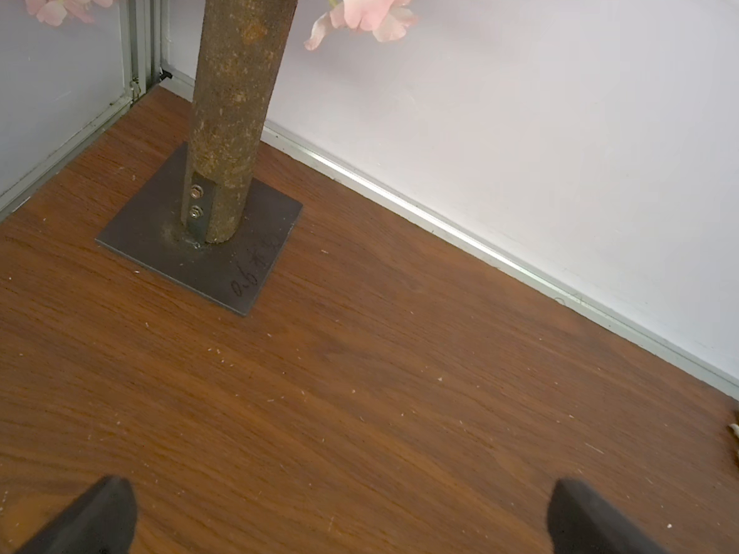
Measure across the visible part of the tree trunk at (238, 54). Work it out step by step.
Actual size ~ 5.1 cm
Endpoints: (200, 49), (281, 60)
Apparent size = sqrt((281 - 200)**2 + (60 - 49)**2) = 82 px
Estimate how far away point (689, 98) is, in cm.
37.3
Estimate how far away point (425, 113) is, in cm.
46.1
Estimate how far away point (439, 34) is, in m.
0.404
